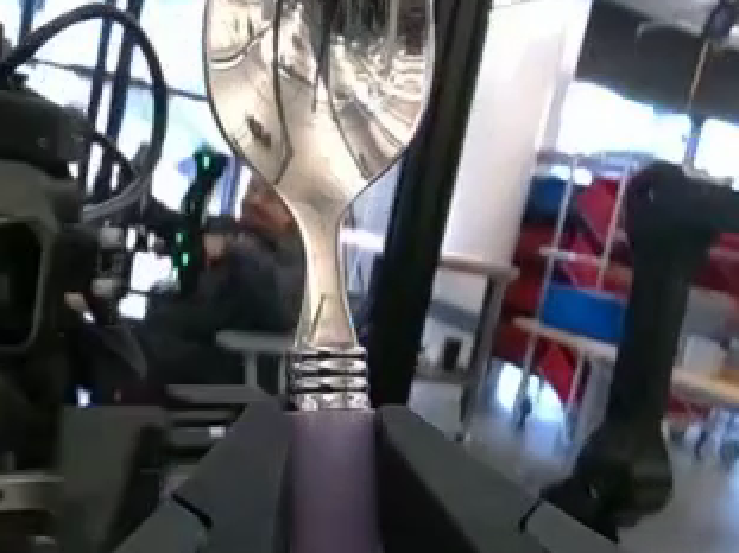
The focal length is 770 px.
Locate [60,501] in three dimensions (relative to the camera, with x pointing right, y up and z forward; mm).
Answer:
(-79, -58, 187)

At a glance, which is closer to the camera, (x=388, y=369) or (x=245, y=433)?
(x=245, y=433)

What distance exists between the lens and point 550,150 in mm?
4066

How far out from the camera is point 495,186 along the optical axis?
3.983 m

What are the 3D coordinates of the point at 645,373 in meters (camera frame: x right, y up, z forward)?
(0.265, -0.096, 0.790)

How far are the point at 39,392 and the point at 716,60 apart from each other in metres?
4.944

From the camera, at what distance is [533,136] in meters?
4.054

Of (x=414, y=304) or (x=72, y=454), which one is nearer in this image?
(x=72, y=454)

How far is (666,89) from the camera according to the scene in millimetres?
4473

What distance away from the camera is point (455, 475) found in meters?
0.083

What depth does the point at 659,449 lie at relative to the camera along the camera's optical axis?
0.781m

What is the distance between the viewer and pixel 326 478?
94 mm

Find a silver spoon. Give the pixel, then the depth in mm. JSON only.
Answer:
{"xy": [321, 36], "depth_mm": 115}

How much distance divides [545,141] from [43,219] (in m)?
4.077

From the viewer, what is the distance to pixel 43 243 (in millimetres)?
186

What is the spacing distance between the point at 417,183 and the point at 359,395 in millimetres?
498

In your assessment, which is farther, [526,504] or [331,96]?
[331,96]
